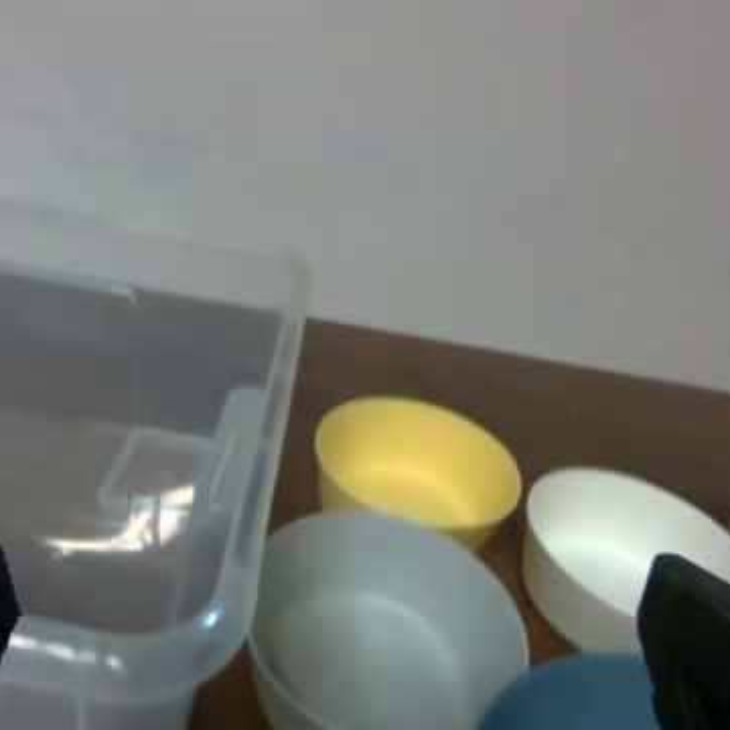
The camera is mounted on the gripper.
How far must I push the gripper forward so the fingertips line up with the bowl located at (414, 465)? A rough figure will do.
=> 29 cm
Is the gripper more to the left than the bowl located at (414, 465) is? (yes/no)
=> Yes
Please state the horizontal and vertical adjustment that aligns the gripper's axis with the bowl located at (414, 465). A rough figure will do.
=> Right: 6 cm, down: 17 cm
